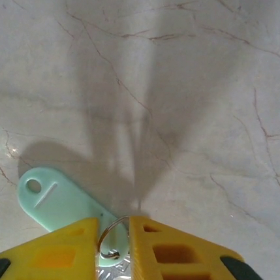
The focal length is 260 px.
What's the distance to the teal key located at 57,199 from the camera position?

95 millimeters

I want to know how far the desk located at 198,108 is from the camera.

86 millimeters

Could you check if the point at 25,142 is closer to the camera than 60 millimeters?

no

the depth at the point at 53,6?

77 millimeters

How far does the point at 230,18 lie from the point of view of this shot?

79 millimeters

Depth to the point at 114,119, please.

87 millimeters

